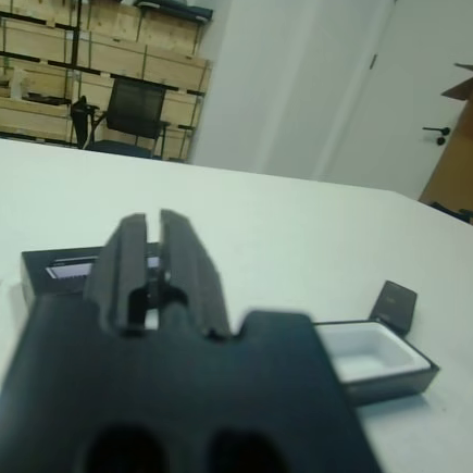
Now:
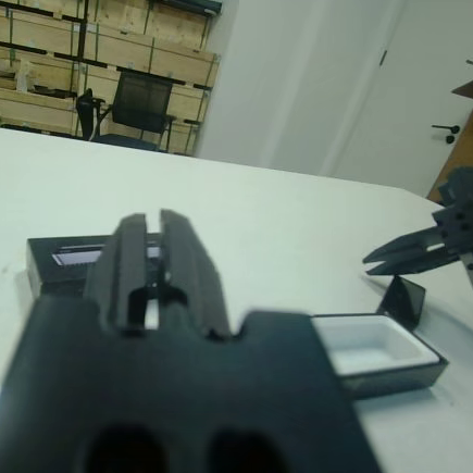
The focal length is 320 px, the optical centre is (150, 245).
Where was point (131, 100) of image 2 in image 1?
[124, 106]
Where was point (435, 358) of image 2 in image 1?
[426, 364]
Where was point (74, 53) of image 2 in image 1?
[68, 61]
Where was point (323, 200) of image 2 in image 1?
[316, 205]
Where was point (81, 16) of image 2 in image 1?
[73, 24]
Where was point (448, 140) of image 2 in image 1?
[439, 142]
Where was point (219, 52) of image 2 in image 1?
[211, 58]
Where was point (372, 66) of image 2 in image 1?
[362, 71]
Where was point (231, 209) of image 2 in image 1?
[224, 216]
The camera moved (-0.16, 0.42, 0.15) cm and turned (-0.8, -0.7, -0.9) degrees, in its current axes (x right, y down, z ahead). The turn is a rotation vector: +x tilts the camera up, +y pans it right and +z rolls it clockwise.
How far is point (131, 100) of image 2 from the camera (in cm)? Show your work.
In image 1: (124, 106)
Lens distortion: small
Corrected for the turn = (124, 106) rotated by (0.8, 0.7, 0.9) degrees = (130, 100)
Parallax in x = 130 - 131 = -1 px, too small to triangulate
Depth ≈ 236.4 cm
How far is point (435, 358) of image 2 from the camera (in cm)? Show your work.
In image 1: (426, 364)
Lens distortion: small
Corrected for the turn = (426, 364) rotated by (0.8, 0.7, 0.9) degrees = (430, 365)
Parallax in y = 365 - 358 = 7 px, too small to triangulate
Depth ≈ 18.6 cm
